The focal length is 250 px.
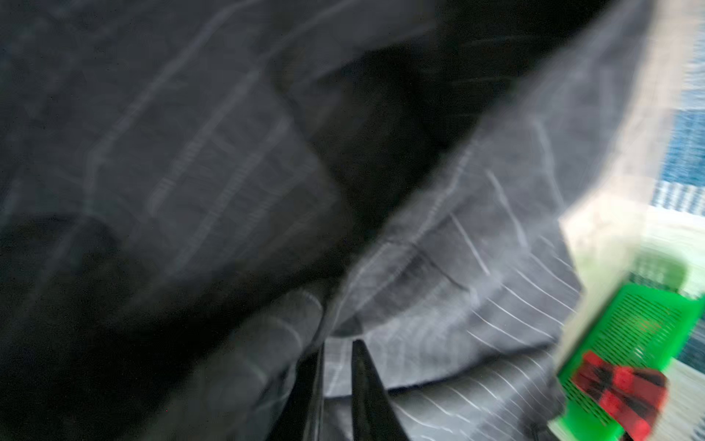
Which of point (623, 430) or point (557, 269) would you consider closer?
point (557, 269)

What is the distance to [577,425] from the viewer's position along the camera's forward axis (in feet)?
1.493

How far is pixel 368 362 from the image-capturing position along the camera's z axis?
7.9cm

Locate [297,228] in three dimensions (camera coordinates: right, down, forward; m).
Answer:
(-0.013, 0.004, 0.076)

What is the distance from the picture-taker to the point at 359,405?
70 millimetres

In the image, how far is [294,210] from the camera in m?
0.074

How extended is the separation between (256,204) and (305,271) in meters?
0.028

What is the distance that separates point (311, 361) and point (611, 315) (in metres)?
0.734

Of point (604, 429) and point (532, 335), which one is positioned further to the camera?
point (604, 429)

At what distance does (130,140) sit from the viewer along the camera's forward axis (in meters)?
0.049

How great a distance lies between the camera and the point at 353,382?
7.8cm

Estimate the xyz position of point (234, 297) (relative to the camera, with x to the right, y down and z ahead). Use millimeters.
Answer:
(-31, 24, 74)

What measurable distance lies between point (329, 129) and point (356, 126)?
0.033ft

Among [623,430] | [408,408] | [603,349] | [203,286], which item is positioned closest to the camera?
[203,286]

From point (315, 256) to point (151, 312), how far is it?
4.6cm

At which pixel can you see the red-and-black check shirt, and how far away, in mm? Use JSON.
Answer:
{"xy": [625, 394], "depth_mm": 415}

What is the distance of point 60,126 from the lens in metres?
0.045

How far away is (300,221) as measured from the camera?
0.249 ft
